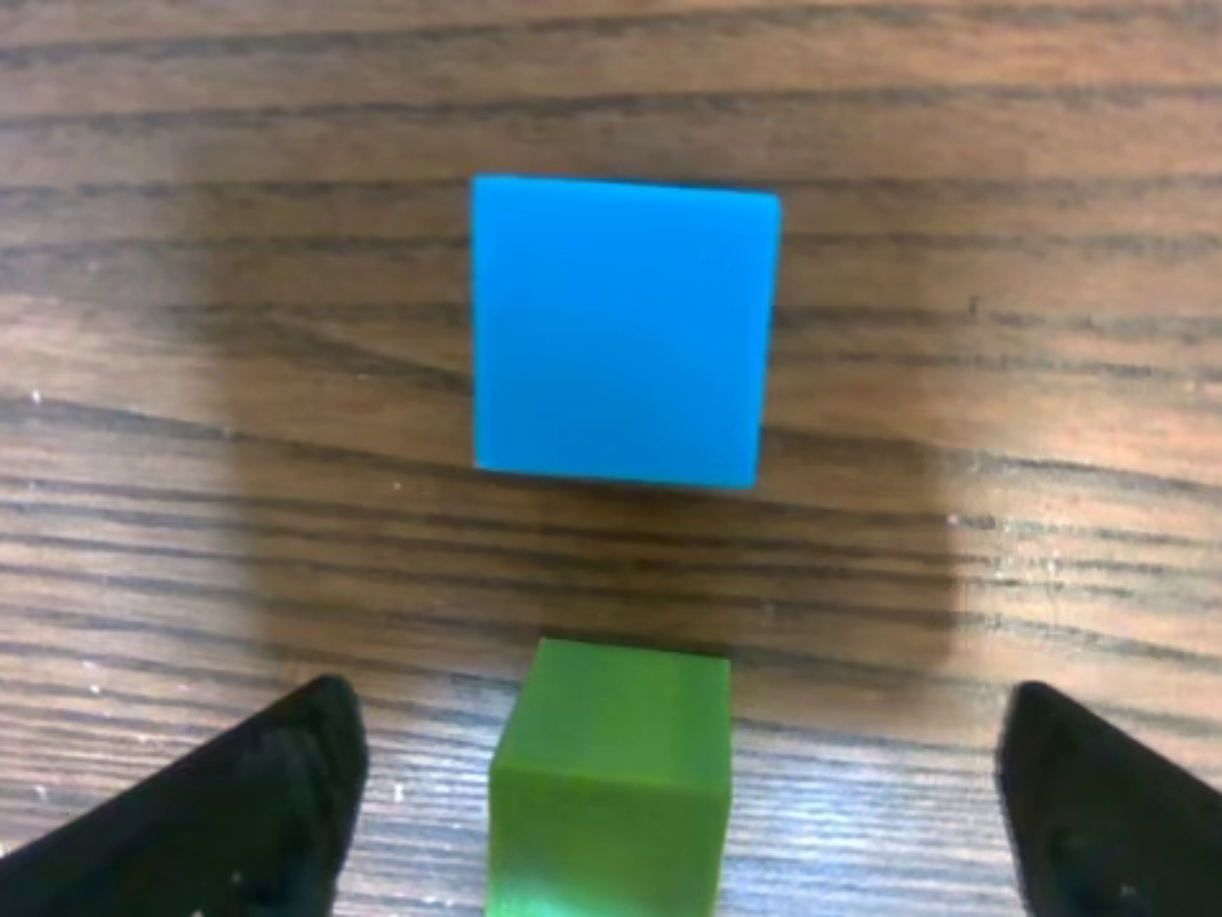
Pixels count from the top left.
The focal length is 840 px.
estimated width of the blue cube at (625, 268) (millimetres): 27
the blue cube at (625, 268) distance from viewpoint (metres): 0.075
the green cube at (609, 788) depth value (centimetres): 8.8
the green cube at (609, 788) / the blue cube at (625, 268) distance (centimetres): 5.4
